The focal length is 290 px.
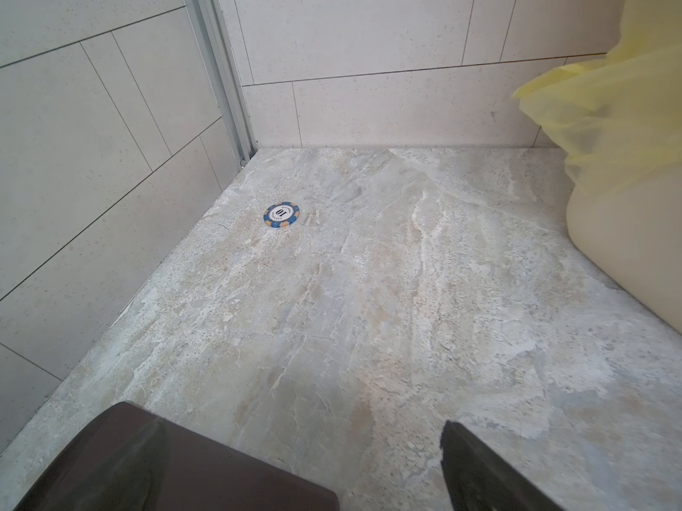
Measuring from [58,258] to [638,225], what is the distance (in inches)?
17.29

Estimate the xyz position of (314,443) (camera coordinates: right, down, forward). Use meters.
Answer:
(-0.016, 0.102, 0.159)

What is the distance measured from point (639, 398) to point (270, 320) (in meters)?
0.223

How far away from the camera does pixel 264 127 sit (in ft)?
1.525

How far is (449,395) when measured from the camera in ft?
0.576

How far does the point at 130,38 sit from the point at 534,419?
46.2 cm

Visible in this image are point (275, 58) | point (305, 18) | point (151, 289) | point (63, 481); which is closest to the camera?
point (63, 481)

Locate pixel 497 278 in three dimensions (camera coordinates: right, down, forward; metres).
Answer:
(0.117, 0.018, 0.236)

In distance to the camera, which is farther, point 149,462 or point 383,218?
point 383,218

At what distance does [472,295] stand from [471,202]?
0.115 meters

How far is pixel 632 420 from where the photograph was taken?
164 millimetres

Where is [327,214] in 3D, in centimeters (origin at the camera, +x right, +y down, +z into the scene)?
(-1.7, -4.0, 31.2)

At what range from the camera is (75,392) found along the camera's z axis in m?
0.185

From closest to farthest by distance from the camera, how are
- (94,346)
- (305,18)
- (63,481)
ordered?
(63,481) → (94,346) → (305,18)

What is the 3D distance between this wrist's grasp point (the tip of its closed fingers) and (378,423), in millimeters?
91

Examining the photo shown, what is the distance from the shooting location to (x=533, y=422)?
0.540 ft

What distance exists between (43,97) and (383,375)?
0.346m

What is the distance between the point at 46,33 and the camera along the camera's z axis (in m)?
0.219

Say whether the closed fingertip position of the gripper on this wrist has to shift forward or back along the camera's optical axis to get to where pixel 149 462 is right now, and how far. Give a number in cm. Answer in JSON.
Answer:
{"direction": "back", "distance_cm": 2.0}

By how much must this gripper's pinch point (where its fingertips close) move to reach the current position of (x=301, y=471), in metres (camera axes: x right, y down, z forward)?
(-0.008, 0.055, 0.059)

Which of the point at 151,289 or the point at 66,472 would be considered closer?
the point at 66,472

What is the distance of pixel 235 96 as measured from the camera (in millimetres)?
427

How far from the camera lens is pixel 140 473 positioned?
0.218 feet

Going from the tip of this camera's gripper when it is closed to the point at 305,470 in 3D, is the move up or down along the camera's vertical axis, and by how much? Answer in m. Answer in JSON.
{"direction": "down", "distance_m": 0.054}

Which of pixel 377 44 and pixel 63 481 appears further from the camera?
pixel 377 44

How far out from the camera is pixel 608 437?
0.160 metres

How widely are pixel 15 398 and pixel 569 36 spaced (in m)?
0.609
